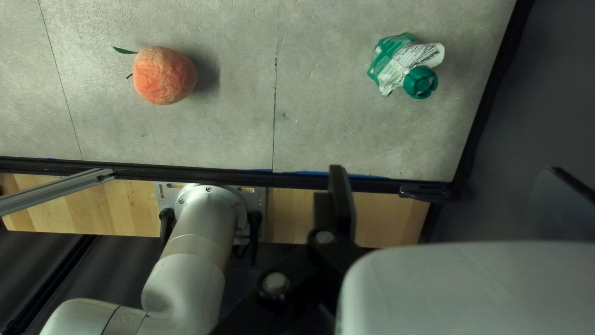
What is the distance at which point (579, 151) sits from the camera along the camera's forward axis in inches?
14.20

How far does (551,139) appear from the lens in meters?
0.40

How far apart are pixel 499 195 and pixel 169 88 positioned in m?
0.48

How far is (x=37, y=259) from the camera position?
958 mm

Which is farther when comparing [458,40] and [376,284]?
[458,40]

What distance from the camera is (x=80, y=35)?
44.5 cm

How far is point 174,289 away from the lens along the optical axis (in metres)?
0.40

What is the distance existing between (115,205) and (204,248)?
247mm

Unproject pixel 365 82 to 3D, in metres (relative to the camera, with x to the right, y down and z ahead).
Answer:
(0.098, -0.121, 0.479)

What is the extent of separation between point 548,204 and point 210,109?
44.3cm

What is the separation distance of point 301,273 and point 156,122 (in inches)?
18.57

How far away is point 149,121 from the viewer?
1.664 feet

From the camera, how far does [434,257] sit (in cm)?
7.9

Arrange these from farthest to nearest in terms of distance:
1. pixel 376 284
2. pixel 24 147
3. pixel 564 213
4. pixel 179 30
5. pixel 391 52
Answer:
pixel 24 147 → pixel 179 30 → pixel 391 52 → pixel 564 213 → pixel 376 284

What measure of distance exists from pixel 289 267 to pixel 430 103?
458 mm

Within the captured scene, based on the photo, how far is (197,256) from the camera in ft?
1.41

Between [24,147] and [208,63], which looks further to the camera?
[24,147]

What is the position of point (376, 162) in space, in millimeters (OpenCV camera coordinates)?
(130, -7, 545)

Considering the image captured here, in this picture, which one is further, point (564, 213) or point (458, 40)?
point (458, 40)

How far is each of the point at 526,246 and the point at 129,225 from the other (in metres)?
0.65

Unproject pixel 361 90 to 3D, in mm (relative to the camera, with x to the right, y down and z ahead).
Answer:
(94, -112, 485)

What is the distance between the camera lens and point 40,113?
49.9 cm

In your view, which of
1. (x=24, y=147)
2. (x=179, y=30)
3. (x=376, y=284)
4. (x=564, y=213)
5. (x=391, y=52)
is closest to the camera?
(x=376, y=284)
